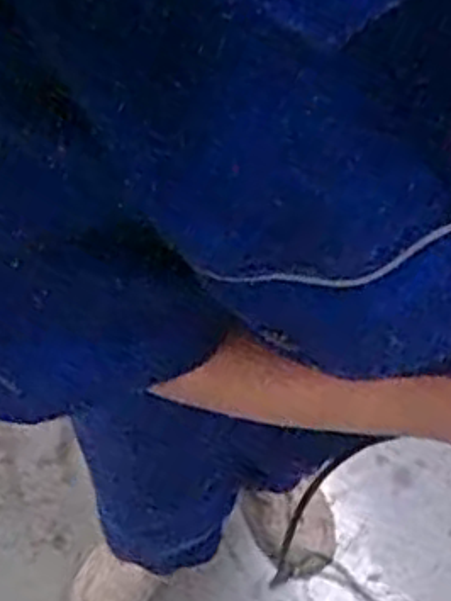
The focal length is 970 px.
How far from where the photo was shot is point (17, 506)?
4.378 ft

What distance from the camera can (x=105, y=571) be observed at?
1.301 meters

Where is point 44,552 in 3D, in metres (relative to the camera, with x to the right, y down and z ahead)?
(-0.251, 0.352, 1.309)

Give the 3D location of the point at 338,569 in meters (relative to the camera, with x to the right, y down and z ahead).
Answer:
(0.160, 0.383, 1.366)

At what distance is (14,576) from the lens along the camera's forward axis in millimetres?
1294

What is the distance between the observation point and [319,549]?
1.368 metres

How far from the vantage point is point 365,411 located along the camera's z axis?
18.98 inches

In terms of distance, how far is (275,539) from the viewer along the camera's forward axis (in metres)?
1.359

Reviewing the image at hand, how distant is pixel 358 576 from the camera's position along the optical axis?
1368 mm

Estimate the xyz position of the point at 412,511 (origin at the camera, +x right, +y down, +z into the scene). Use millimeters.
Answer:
(271, 309, 1414)

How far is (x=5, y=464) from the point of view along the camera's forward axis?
4.453 feet

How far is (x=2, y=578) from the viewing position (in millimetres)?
1293
